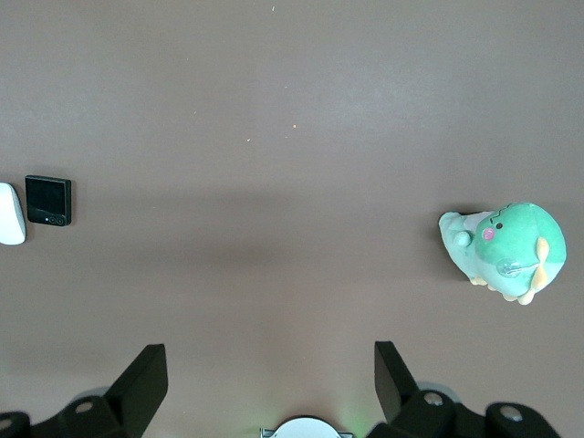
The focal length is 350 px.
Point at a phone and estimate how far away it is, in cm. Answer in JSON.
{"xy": [47, 201], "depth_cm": 61.3}
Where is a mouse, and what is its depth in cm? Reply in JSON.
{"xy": [9, 213], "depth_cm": 61.5}
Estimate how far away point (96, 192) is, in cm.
62.6
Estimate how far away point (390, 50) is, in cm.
54.9
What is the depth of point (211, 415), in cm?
72.2
